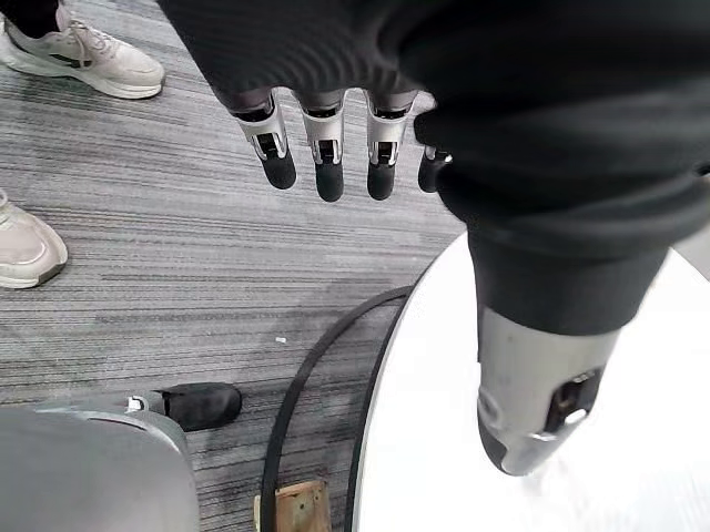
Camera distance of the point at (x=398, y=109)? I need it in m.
0.143 meters or so.
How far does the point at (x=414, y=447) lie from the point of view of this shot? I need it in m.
0.285 meters.
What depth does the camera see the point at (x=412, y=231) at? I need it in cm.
89.2 centimeters, roughly.
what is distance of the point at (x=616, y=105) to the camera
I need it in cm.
I'd estimate 4.5 centimeters.
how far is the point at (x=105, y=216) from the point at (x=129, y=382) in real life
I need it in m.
About 0.298 meters.
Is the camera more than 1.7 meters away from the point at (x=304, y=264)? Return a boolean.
False
